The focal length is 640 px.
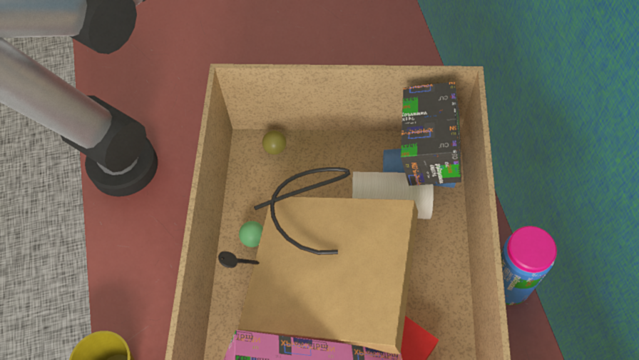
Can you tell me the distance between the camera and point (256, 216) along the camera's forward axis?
3.334ft

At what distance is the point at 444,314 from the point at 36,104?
24.37 inches

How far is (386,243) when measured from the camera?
2.719 ft

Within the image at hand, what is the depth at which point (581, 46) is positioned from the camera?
102.0 centimetres

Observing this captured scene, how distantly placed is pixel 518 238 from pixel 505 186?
69.1 cm

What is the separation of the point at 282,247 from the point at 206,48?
0.49 metres

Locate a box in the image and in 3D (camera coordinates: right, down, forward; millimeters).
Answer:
(334, 283), at (19, 133, 821)

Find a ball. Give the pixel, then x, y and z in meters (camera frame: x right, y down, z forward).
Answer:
[250, 233], at (-0.103, 0.081, 0.961)

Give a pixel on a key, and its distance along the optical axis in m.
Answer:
(232,261), 0.844 m

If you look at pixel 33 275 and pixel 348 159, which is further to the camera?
pixel 33 275

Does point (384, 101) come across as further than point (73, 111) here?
Yes

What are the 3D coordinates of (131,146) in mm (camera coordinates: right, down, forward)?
(-286, -50, 975)

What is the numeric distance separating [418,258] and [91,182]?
21.54 inches

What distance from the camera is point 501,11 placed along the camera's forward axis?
1.30m

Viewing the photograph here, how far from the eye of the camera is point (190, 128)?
1103 mm

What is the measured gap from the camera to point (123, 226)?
1.02m

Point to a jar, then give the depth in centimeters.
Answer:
(525,262), 81.0 centimeters

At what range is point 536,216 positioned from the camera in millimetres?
1352

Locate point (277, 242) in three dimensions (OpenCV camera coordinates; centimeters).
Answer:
(-5.8, 8.6, 87.8)

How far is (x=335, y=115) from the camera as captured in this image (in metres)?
1.05

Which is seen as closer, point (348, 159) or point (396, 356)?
point (396, 356)
